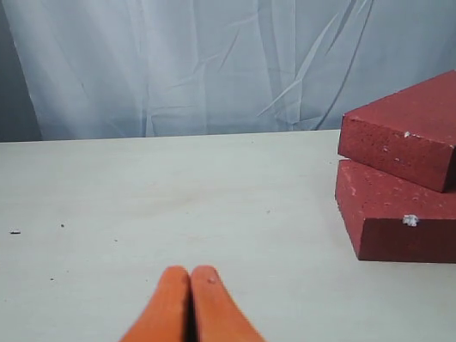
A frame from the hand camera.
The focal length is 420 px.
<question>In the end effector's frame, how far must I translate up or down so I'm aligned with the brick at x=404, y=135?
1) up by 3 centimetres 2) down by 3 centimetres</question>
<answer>2</answer>
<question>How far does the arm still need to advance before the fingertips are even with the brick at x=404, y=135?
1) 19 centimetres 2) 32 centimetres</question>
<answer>2</answer>
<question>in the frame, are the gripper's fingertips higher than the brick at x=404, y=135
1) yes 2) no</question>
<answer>2</answer>
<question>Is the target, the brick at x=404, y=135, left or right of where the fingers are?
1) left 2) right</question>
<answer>2</answer>
